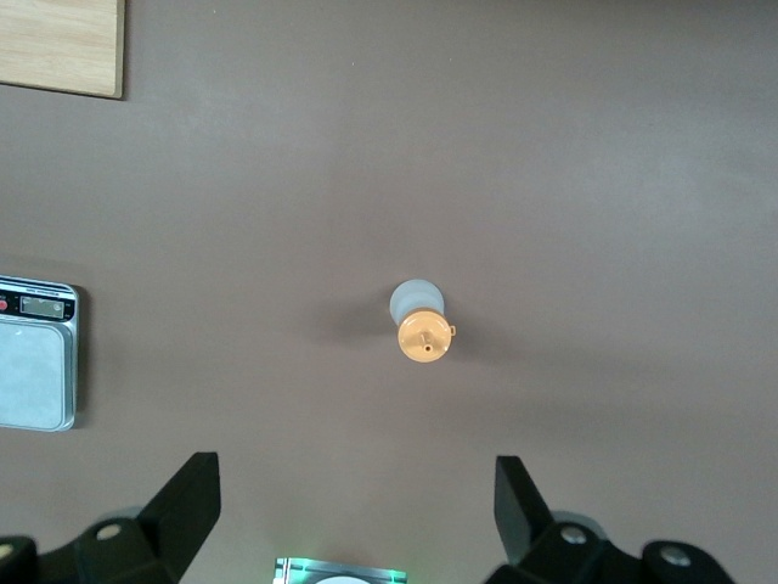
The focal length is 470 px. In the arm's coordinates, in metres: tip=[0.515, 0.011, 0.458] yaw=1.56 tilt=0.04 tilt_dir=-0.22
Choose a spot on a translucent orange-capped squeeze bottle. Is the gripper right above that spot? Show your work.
Translucent orange-capped squeeze bottle: at (419, 320)
Spot straight below the gripper: (382, 286)
Gap right in the image ≈ 0.039 m
Gap up in the image ≈ -0.014 m
Image right, in the arm's axes = (cos(yaw), sin(yaw)) = (cos(1.56), sin(1.56)) = (0.011, 1.000)
Image up, in the arm's axes = (-sin(yaw), cos(yaw)) = (-1.000, 0.011)
Move = gap right × image right + gap up × image up = 0.039 × (0.011, 1.000) + (-0.014) × (-1.000, 0.011) = (0.014, 0.039) m
Goal = tip + move = (0.515, 0.011) + (0.014, 0.039) = (0.529, 0.050) m
Length of the move = √(0.014² + 0.039²) = 0.041 m
Lined up (within 0.02 m)? 0.041 ≥ 0.02, so no
